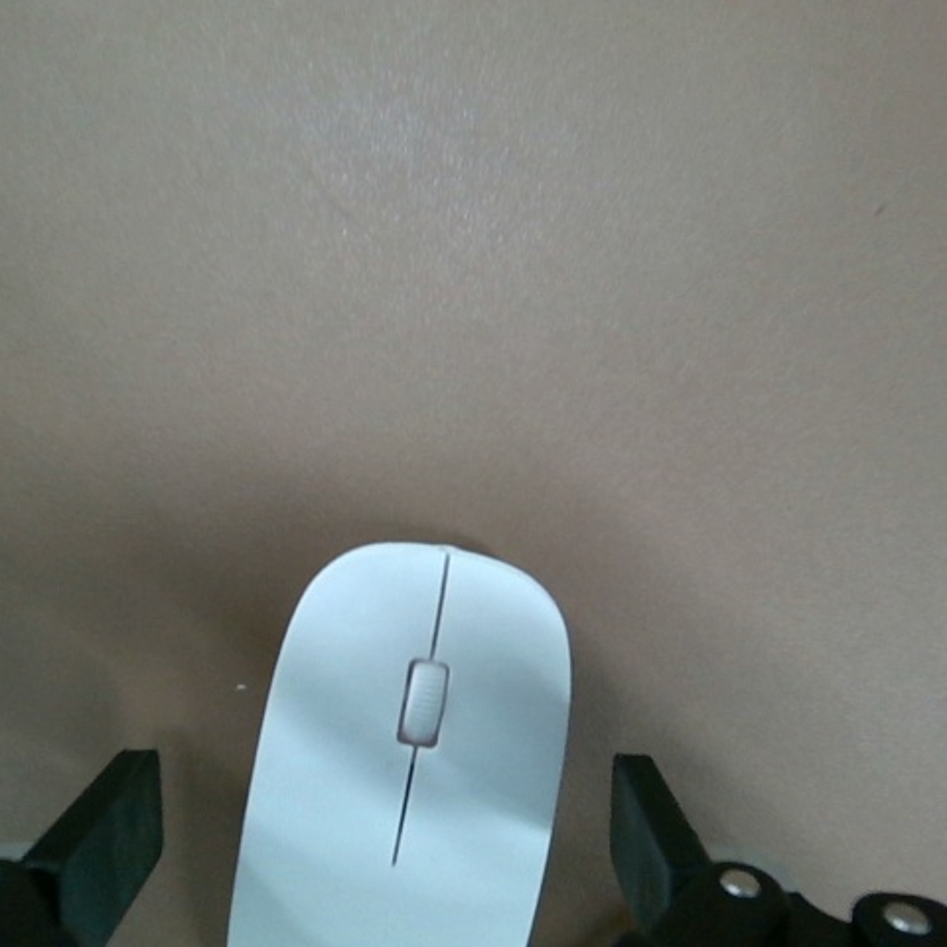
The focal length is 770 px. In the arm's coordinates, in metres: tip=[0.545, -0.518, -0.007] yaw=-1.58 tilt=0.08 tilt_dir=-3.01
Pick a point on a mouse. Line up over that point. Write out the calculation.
Mouse: at (401, 800)
Spot straight below the gripper: (388, 771)
Error right in the image ≈ 0.004 m
Error up in the image ≈ 0.006 m (as if seen from straight overhead; perspective puts the point's pixel below the landing spot)
Image right, in the arm's axes = (cos(yaw), sin(yaw)) = (cos(-1.58), sin(-1.58)) = (-0.009, -1.000)
Image up, in the arm's axes = (-sin(yaw), cos(yaw)) = (1.000, -0.009)
Move = error right × image right + error up × image up = 0.004 × (-0.009, -1.000) + 0.006 × (1.000, -0.009) = (0.006, -0.004) m
Target = tip + move = (0.545, -0.518) + (0.006, -0.004) = (0.551, -0.522) m
Distance to move = √(0.006² + (-0.004)²) = 0.007 m
Already lined up (within 0.02 m)? 0.007 < 0.02, so yes
